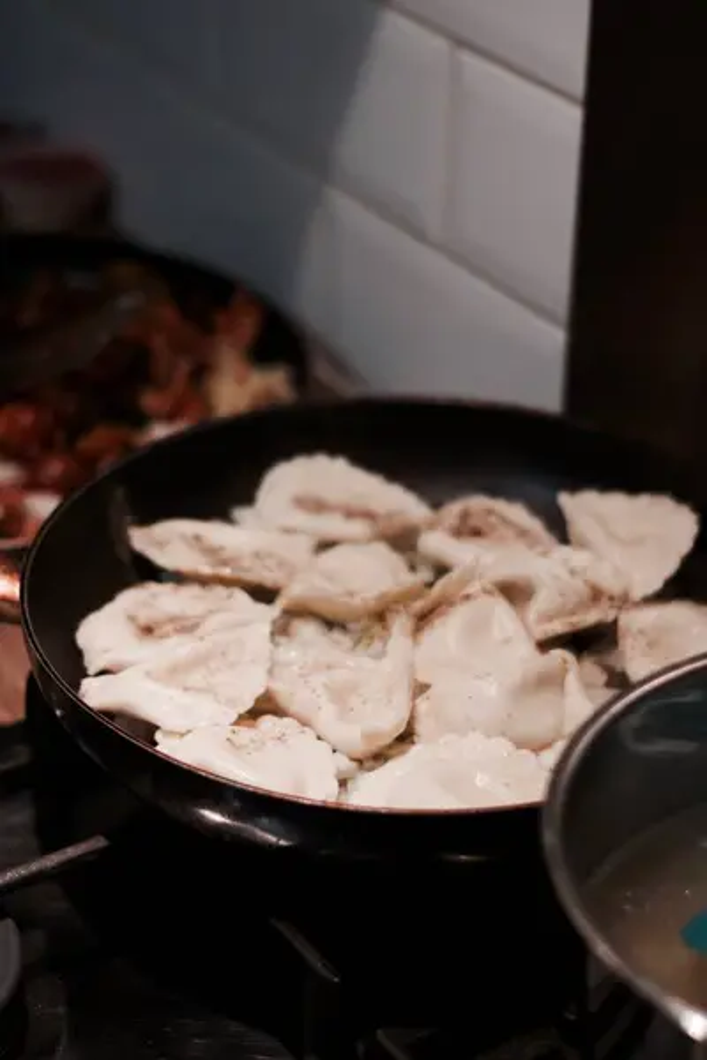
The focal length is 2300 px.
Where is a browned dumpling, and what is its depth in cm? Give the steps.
Location: (453, 776)
Endpoints: (349, 785), (545, 769)
Size in pixels = √((545 - 349)² + (785 - 769)²) = 197 px
Physical size ≈ 6.4 cm
Distance = focal length × physical size / size in pixels = 2300 × 6.4 / 197 = 74.7 cm
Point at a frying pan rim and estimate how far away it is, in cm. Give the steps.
Location: (274, 416)
Endpoints: (73, 702), (561, 416)
Size in pixels = √((561 - 73)² + (702 - 416)²) = 566 px
Physical size ≈ 23.7 cm
Distance = focal length × physical size / size in pixels = 2300 × 23.7 / 566 = 96.3 cm
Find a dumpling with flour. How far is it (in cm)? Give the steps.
Location: (159, 620)
Endpoints: (76, 642), (264, 605)
Size in pixels = √((264 - 76)² + (642 - 605)²) = 192 px
Physical size ≈ 7.0 cm
Distance = focal length × physical size / size in pixels = 2300 × 7.0 / 192 = 83.9 cm
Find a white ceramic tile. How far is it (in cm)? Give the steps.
Location: (513, 182)
Endpoints: (495, 66), (531, 302)
Size in pixels = √((531 - 495)² + (302 - 66)²) = 239 px
Physical size ≈ 10.2 cm
Distance = focal length × physical size / size in pixels = 2300 × 10.2 / 239 = 98.2 cm
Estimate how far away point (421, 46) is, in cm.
100.5
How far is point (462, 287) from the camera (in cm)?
104.0
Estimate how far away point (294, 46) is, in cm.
110.8
